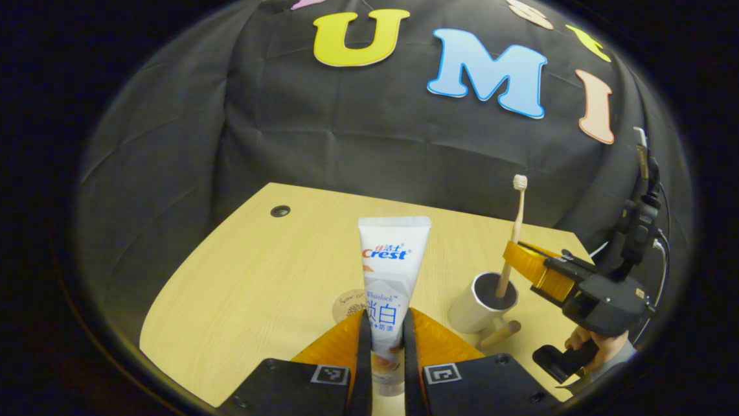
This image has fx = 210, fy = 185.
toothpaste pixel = (388, 271)
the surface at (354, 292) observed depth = 36 cm
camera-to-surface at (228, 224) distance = 51 cm
